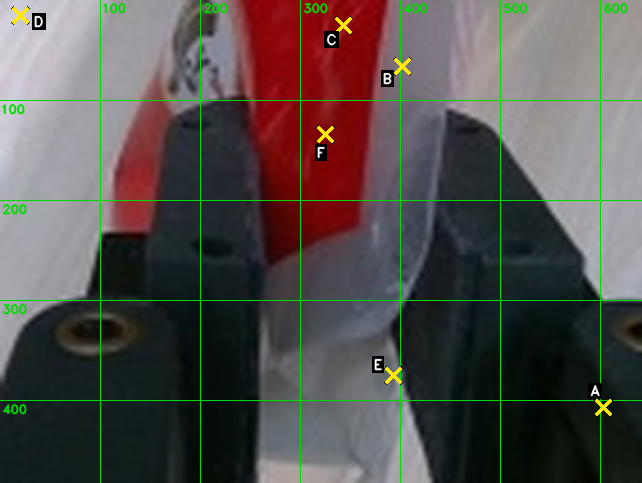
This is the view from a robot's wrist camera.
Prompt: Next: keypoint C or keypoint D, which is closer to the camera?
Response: keypoint C

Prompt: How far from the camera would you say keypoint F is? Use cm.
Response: 10.4 centimetres

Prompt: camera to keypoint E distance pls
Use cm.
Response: 10.7 centimetres

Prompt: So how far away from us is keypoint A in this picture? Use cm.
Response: 7.4 centimetres

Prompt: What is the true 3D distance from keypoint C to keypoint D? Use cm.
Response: 26.4 centimetres

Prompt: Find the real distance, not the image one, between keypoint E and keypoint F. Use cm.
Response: 2.7 centimetres

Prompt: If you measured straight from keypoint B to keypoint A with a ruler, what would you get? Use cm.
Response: 4.1 centimetres

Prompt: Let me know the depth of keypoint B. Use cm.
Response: 10.0 centimetres

